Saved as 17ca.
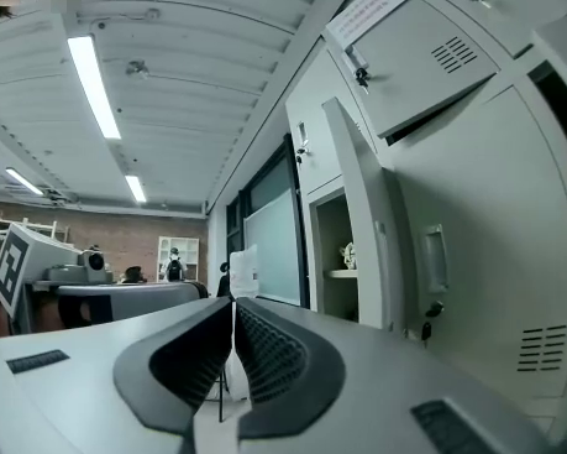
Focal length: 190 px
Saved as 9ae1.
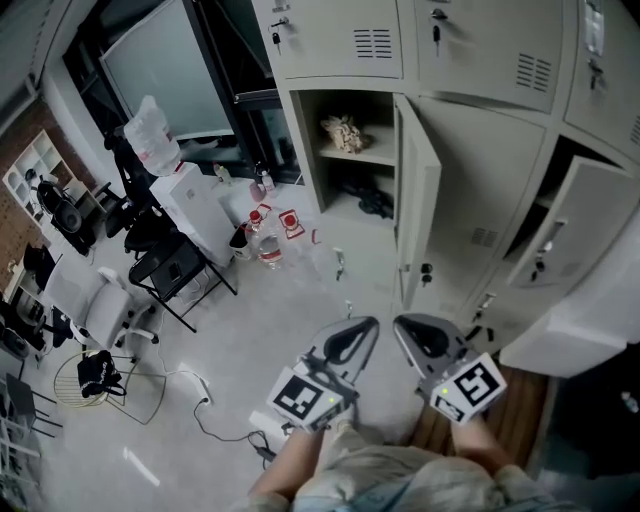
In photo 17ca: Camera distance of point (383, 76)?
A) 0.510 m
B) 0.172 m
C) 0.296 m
C) 0.296 m
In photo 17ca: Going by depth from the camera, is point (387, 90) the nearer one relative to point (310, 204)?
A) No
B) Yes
B) Yes
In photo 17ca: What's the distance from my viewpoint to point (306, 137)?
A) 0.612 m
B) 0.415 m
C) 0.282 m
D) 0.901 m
A) 0.612 m
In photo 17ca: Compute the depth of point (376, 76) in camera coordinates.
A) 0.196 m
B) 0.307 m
B) 0.307 m
